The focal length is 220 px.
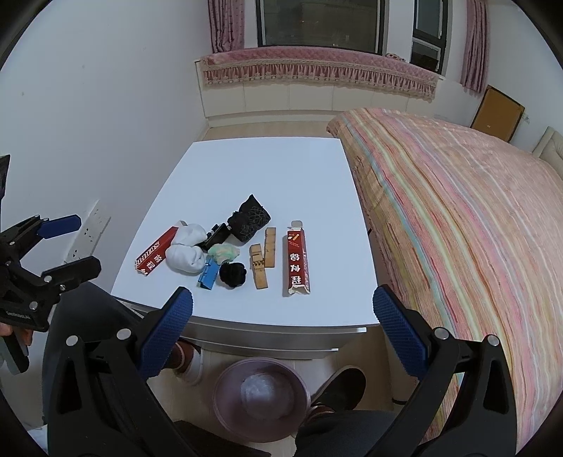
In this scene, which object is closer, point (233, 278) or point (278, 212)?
point (233, 278)

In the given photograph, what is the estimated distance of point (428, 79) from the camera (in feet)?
3.795

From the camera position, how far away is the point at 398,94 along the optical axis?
1.333 m

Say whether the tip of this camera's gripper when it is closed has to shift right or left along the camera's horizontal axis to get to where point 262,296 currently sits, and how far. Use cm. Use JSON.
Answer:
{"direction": "left", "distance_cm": 2.1}

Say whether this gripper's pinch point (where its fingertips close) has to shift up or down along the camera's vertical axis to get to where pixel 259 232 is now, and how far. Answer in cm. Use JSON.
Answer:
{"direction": "up", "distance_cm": 3.3}

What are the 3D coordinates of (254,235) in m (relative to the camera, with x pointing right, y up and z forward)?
(-0.034, -0.007, 0.283)

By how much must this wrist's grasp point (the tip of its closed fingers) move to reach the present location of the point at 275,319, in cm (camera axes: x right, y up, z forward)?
(-0.6, -5.7, 8.3)

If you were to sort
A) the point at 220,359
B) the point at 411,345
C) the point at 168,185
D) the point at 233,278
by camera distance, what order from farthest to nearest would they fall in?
the point at 220,359 → the point at 168,185 → the point at 233,278 → the point at 411,345

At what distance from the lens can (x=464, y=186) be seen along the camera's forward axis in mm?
455

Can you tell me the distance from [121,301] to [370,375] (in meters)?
0.661

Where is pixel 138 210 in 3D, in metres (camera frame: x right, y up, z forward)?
(-0.615, 0.082, 0.787)

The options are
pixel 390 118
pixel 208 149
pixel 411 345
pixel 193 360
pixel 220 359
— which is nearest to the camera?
pixel 411 345

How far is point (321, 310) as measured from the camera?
0.215 metres

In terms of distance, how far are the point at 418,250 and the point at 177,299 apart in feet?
1.447

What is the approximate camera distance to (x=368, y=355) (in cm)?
55.3

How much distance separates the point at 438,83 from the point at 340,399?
2225 millimetres

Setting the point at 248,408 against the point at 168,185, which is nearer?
the point at 168,185

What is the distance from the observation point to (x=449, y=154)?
22.29 inches

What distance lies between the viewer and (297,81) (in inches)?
52.95

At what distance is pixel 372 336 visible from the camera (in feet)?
1.931

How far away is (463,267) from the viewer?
31.9 cm

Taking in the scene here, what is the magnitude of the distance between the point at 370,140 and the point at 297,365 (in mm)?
766

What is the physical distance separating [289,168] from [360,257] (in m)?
0.206

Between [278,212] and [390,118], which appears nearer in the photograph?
[278,212]

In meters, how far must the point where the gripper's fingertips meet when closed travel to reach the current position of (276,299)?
0.105

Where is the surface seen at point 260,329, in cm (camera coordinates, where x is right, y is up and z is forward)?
(-2.3, -11.3, 22.6)

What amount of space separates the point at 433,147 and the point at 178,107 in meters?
1.357
